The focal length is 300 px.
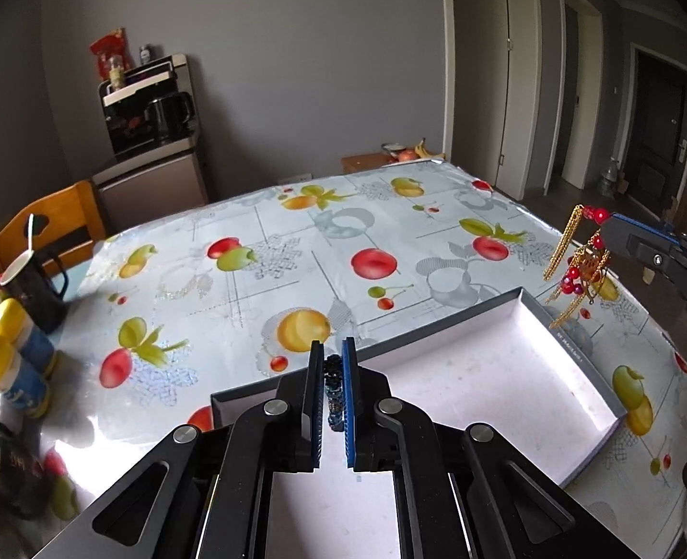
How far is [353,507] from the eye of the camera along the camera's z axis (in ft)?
0.515

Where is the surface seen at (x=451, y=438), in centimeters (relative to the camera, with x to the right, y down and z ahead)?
(3.1, 4.5, 7.1)

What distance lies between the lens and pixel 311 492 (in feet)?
0.547

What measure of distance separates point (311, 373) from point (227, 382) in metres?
0.184

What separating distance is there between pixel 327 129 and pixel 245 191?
48.9cm

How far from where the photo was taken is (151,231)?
1.496ft

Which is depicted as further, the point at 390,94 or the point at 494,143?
the point at 494,143

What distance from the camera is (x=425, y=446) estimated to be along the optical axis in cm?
6.2

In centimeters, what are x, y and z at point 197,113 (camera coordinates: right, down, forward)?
(-61.9, -70.7, 100.3)

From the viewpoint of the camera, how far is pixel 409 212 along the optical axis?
0.443 m

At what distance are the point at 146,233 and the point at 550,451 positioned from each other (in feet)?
2.101

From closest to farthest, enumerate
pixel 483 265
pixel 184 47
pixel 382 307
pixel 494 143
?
1. pixel 382 307
2. pixel 483 265
3. pixel 184 47
4. pixel 494 143

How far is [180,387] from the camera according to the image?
0.235m

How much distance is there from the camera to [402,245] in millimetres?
380

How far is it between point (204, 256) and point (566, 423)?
0.469 metres

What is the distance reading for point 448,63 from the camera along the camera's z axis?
1197 millimetres

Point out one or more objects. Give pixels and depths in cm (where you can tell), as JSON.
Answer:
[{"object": "table", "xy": [286, 229], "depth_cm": 42.6}, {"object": "dark blue beaded bracelet", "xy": [334, 392]}, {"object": "wooden chair", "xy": [55, 229]}, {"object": "spoon", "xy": [29, 233]}]

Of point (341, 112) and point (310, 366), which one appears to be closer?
point (310, 366)
